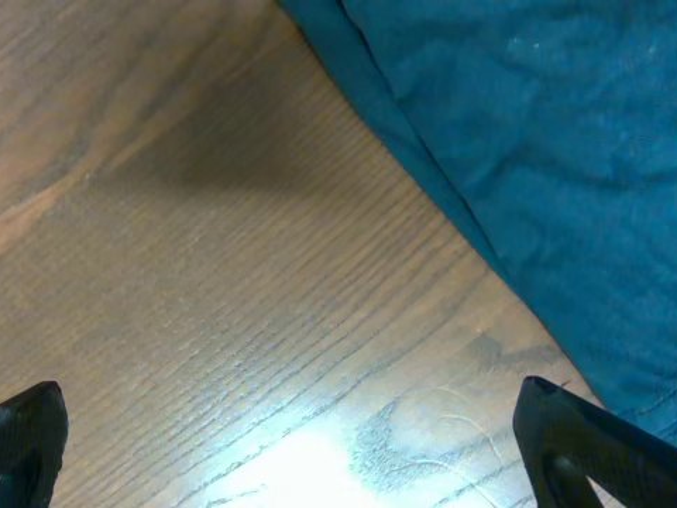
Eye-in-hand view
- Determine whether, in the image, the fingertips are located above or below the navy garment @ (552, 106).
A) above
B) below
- B)
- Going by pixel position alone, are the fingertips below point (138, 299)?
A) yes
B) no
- A)
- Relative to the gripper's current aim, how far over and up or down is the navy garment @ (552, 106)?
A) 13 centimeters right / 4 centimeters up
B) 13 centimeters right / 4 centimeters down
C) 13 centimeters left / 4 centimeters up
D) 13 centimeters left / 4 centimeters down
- A)
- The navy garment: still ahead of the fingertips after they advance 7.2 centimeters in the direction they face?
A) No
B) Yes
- B)
